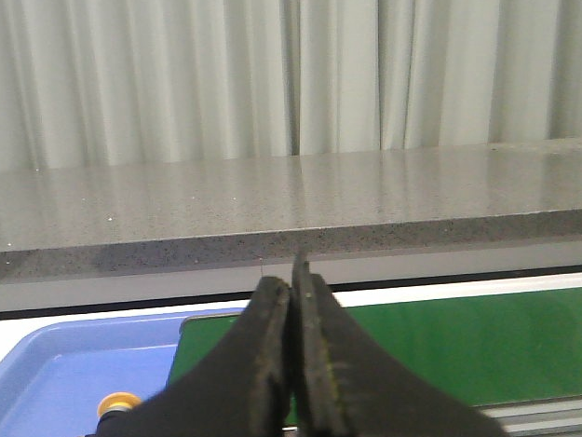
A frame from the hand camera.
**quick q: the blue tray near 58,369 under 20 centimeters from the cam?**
nope

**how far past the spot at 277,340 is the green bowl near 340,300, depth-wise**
not in view

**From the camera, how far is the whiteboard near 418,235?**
no whiteboard in this image

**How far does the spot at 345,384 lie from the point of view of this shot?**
7.0 centimeters

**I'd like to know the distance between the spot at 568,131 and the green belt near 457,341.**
106.7 centimeters

